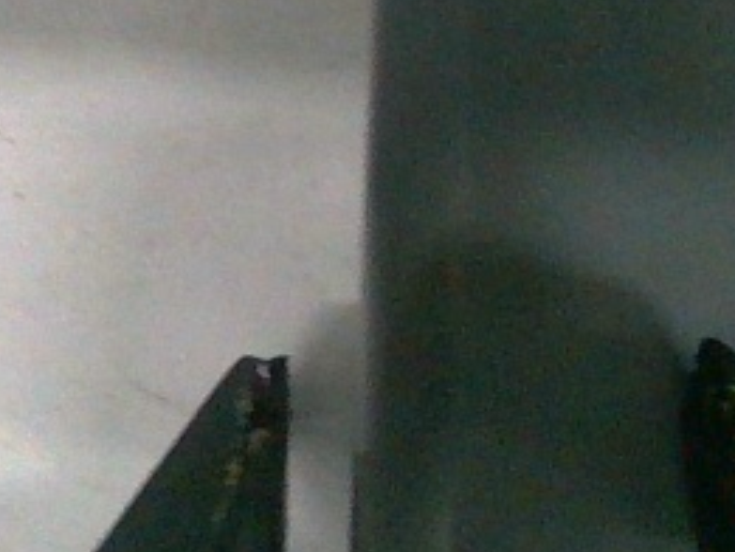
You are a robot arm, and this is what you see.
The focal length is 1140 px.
the surface at x=319, y=195 z distance from camera (centimeters) = 9.9
the surface at x=125, y=15 camera depth (centimeters) = 9.7
lens-to-surface at x=446, y=373 distance (centimeters) = 10.0
line length the surface at x=395, y=415 to the surface at x=319, y=195 (centimeters) = 2.0
camera range to the surface at x=395, y=415 (centimeters) = 10.0
est. distance the surface at x=283, y=74 to the surface at x=232, y=102 (centimeters) = 0.5
Euclidean distance the surface at x=263, y=201 to the surface at x=125, y=15 (centimeters) = 2.0
